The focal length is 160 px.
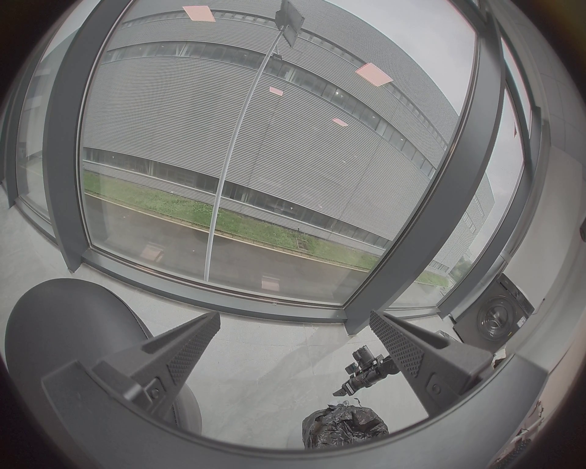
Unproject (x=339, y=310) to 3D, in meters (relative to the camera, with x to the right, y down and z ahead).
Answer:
(0.267, 0.435, 0.827)

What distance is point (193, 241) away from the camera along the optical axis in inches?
20.31

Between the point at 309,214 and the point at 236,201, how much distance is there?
9.36 inches

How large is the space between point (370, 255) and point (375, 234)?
11.5 cm

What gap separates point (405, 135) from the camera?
0.41 meters

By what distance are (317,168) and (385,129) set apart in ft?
0.86

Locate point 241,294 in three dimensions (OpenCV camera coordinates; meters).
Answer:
(-0.232, 0.273, 0.671)

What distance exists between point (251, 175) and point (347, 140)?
0.985ft

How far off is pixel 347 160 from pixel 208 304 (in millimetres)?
738

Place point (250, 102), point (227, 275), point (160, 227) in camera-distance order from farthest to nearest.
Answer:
point (227, 275), point (160, 227), point (250, 102)

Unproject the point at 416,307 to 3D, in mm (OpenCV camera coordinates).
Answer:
(1135, 669, 1139)

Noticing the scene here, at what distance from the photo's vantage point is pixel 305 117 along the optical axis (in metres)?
0.37

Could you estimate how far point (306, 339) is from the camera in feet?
2.18

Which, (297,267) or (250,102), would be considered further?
(297,267)

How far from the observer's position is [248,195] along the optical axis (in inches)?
18.31

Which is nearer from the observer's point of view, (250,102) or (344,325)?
(250,102)

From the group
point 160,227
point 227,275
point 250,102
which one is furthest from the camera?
point 227,275

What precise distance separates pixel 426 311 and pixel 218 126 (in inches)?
80.20

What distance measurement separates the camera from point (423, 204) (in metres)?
0.54

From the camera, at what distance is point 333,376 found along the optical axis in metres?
0.53

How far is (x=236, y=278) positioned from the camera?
63.6cm

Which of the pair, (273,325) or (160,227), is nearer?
(160,227)

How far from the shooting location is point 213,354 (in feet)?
1.47
